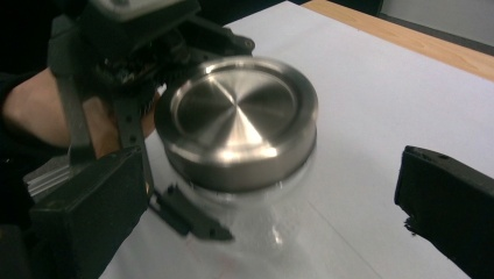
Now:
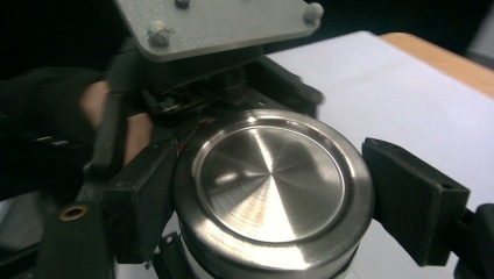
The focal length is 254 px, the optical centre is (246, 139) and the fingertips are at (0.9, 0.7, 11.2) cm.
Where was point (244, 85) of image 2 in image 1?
[185, 45]
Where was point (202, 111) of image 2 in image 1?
[153, 78]
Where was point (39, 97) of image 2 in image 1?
out of view
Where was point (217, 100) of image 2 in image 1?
[167, 62]
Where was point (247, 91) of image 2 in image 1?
[190, 50]
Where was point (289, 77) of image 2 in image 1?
[222, 30]
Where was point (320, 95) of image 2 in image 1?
[252, 42]
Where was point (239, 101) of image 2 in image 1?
[186, 60]
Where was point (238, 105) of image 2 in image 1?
[185, 63]
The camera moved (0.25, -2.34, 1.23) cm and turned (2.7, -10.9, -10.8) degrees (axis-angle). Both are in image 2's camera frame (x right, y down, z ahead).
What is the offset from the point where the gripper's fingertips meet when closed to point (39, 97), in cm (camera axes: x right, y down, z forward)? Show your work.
In image 1: out of view, so can't triangulate
Depth: about 18.8 cm
Right of the camera: about -15.5 cm
Down from the camera: about -3.2 cm
From the fingertips = (right, down, depth) - fingertips = (-15.5, -3.2, 18.8) - (0.9, 0.7, 11.2) = (-16.4, -3.9, 7.6) cm
Is that point where the fingertips would close? no
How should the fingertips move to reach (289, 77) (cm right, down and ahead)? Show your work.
In image 1: (222, 30)
Lens distortion: small
Without the rotation = (222, 30) rotated by (-2.7, 10.9, 10.8) degrees = (290, 45)
Shift in y = 45 - 77 = -32 px
Pixels from centre = 45 - 139 = -94 px
Depth = (focal length * move down - pixels from centre * move ahead) / shift = (254 * (-2.34) - (-94) * 1.23) / (-32) = (-594.36 - (-115.62)) / (-32) = -478.74 / (-32) = 15.0 cm
Right of the camera = (x - centre x) * depth / focal length = (289 - 246) * 15.0 / 254 = 2.5 cm
Down from the camera = (y - centre y) * depth / focal length = (77 - 139) * 15.0 / 254 = -3.7 cm
From the fingertips = (right, down, depth) - fingertips = (2.5, -3.7, 15.0) - (0.9, 0.7, 11.2) = (1.6, -4.4, 3.8) cm
Is that point where the fingertips would close? no
